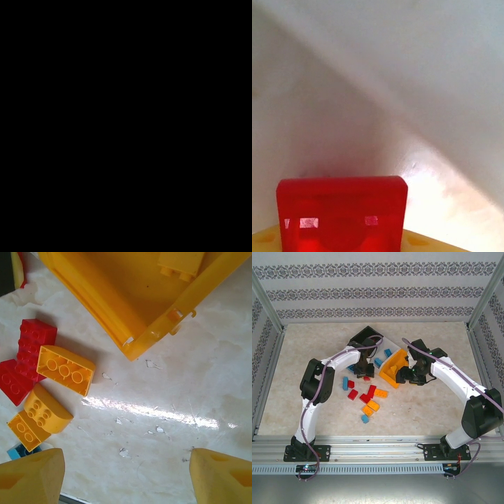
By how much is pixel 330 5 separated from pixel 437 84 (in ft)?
0.13

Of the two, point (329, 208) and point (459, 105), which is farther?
point (459, 105)

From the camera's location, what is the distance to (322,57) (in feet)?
0.25

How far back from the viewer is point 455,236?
115 mm

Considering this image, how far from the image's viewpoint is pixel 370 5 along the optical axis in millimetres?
75

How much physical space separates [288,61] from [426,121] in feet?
0.15

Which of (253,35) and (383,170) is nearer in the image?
(253,35)

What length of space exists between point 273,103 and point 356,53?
27 millimetres

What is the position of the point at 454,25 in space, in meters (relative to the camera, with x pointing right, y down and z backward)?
(0.021, -0.028, -0.083)

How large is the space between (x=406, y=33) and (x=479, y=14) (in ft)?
0.07

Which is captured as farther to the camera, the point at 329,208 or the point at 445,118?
the point at 445,118

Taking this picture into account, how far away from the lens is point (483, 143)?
0.331 ft

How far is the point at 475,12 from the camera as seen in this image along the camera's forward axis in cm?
8.3

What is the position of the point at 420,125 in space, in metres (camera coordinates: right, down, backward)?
(0.013, 0.000, -0.092)

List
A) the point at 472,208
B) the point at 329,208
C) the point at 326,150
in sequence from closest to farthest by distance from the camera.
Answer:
the point at 329,208 → the point at 326,150 → the point at 472,208

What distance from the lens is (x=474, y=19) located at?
8.4cm

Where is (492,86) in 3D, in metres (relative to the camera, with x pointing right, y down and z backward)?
(0.036, -0.012, -0.093)

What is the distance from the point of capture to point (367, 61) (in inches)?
3.15

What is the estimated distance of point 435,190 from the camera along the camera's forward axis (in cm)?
10.3

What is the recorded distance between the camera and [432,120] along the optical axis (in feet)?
0.30

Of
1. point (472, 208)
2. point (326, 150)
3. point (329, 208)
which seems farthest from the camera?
point (472, 208)

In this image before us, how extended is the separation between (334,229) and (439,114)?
0.161 ft

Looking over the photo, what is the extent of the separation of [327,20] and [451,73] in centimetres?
4.0
